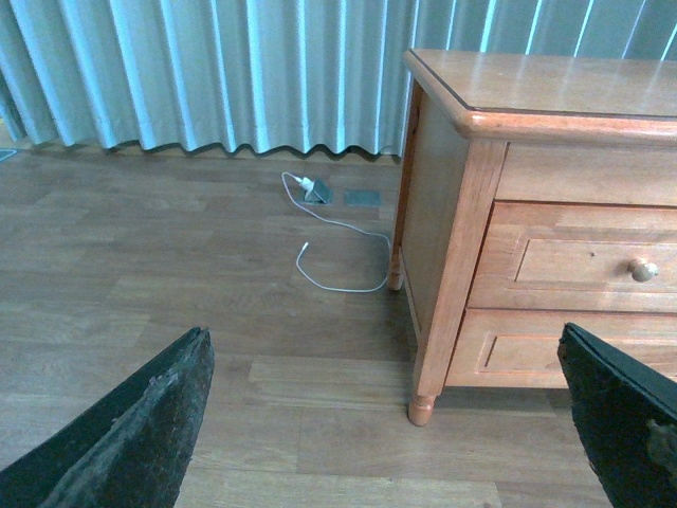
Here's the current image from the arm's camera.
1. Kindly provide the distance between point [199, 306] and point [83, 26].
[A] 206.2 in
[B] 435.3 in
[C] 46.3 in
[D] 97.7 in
[C] 46.3 in
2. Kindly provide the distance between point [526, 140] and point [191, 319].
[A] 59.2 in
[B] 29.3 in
[B] 29.3 in
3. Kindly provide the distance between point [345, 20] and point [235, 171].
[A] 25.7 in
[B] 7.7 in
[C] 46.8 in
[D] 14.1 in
[A] 25.7 in
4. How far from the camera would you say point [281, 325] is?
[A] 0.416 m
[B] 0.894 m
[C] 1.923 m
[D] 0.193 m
[B] 0.894 m
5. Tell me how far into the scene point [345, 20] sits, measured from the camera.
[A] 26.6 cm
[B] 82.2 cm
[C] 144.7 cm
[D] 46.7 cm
[C] 144.7 cm
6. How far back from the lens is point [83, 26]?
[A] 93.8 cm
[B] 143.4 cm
[B] 143.4 cm
